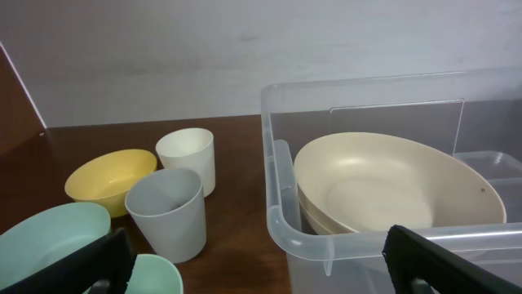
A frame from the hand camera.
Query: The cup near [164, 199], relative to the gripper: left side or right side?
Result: left
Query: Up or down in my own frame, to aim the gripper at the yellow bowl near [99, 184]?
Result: down
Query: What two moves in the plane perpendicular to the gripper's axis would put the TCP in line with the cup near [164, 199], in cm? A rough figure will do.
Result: 11 to the left and 11 down
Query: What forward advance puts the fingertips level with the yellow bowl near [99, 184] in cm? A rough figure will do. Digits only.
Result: 26
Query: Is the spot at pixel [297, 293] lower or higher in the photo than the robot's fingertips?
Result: lower
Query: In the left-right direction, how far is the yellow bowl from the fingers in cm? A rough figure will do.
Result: 25 to the left
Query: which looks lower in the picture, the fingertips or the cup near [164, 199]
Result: the fingertips
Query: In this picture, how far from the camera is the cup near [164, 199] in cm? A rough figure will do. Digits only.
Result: 30
